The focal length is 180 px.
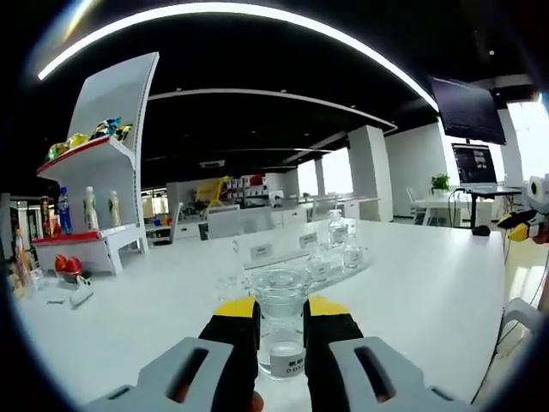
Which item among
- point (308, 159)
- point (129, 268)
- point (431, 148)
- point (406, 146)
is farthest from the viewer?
point (308, 159)

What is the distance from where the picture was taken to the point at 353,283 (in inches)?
14.45

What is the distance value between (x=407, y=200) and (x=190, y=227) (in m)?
5.14

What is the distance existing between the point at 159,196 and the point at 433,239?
6.17 metres

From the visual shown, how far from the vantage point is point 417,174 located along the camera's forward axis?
377.5cm

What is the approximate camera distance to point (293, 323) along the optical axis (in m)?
0.10

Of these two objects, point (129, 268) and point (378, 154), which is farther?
point (378, 154)

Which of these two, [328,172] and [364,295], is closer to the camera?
[364,295]

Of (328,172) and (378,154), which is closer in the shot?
(378,154)

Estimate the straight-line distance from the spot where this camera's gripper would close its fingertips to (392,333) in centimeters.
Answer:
22.0

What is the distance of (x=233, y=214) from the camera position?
119.2 cm

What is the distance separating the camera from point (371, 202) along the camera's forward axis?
12.729 ft

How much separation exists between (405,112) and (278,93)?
3.05m

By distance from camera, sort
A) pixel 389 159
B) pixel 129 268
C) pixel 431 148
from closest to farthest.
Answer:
1. pixel 129 268
2. pixel 431 148
3. pixel 389 159

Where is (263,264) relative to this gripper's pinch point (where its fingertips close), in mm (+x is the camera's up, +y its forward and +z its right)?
(-66, 243, -32)

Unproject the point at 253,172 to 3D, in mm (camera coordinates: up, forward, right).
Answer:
(1149, 5516, -833)

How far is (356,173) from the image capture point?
433.5 centimetres

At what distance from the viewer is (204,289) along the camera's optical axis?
0.40m

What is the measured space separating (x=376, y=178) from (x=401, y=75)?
2538 millimetres

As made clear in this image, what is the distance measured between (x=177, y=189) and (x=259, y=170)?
2.62m

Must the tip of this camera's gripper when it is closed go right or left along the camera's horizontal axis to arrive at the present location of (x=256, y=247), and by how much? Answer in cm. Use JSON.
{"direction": "left", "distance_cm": 4.9}

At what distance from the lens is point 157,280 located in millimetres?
439

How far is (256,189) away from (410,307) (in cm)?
498.4

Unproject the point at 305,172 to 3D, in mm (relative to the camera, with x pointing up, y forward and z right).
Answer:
(1124, 5531, 789)

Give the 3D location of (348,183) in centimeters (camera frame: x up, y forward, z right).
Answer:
(74.2, 491.1, 195.3)

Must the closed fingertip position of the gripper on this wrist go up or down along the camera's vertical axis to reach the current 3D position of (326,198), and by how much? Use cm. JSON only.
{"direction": "up", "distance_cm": 21.7}

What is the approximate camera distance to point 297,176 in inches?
227.75
